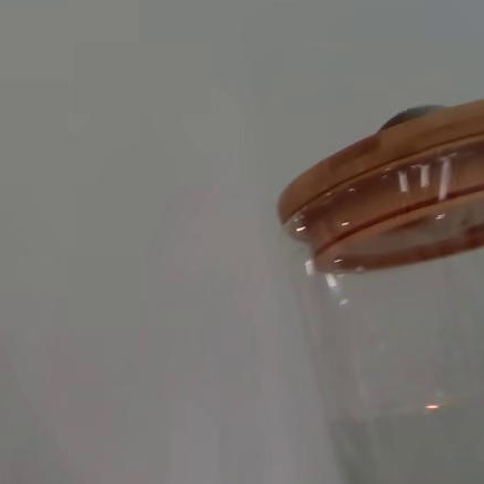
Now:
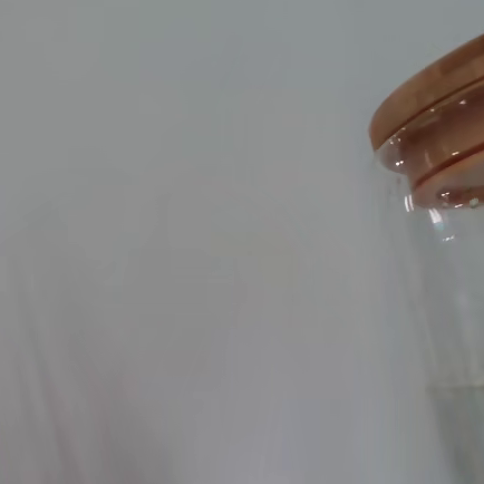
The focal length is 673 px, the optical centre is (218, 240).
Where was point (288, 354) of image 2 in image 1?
[205, 403]
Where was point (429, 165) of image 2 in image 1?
[327, 237]
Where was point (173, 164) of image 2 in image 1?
[100, 228]
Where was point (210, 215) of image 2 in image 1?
[134, 276]
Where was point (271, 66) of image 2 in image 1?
[191, 145]
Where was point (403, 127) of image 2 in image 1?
[304, 207]
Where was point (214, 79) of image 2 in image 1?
[140, 154]
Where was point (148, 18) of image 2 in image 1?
[78, 96]
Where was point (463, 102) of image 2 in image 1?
[352, 189]
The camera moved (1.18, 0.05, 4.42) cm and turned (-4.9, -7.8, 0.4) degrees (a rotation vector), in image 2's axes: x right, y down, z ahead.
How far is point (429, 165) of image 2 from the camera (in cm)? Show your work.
Match in image 1: (327, 237)
Lens distortion: small
Corrected for the turn = (327, 237) rotated by (4.9, 7.8, -0.4) degrees = (424, 177)
Disparity in y = 177 − 165 = 12 px
Pixels from centre = 177 − 240 = -63 px
Depth = (focal length × move down − pixels from centre × move ahead) / disparity = (673 × 0.05 − (-63) × 4.42) / 12 = (33.65 − (-278.46)) / 12 = 312.11 / 12 = 26.0 cm
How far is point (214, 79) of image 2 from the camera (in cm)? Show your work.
Match in image 1: (140, 154)
Lens distortion: small
Corrected for the turn = (140, 154) rotated by (4.9, 7.8, -0.4) degrees = (231, 96)
Disparity in x = 231 − 214 = 17 px
Pixels from centre = 231 − 218 = 13 px
Depth = (focal length × move right − pixels from centre × move ahead) / disparity = (673 × 1.18 − 13 × 4.42) / 17 = (794.14 − 57.46) / 17 = 736.68 / 17 = 43.3 cm
